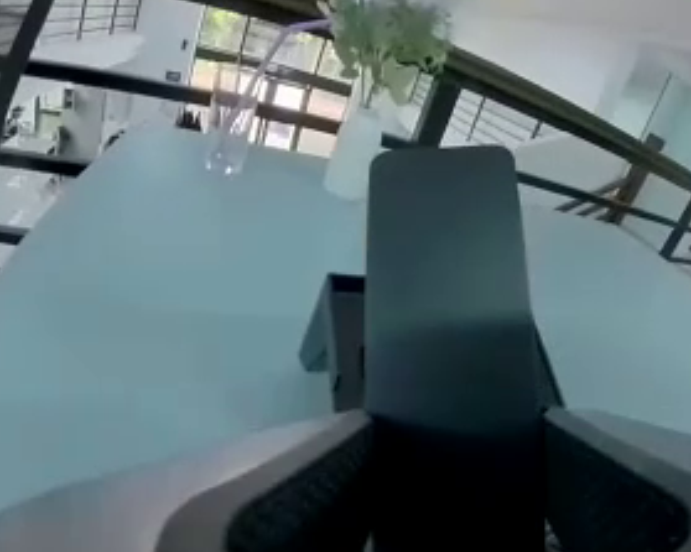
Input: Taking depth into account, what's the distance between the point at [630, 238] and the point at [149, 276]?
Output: Approx. 1.080 m.
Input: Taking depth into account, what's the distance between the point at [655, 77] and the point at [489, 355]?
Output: Approx. 5.421 m.
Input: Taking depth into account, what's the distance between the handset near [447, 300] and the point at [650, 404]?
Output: Approx. 0.347 m.
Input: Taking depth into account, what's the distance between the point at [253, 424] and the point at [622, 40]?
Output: Approx. 4.579 m.
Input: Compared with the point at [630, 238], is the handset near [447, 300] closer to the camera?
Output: Yes.
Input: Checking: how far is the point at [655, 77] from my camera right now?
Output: Approx. 3.177 m.
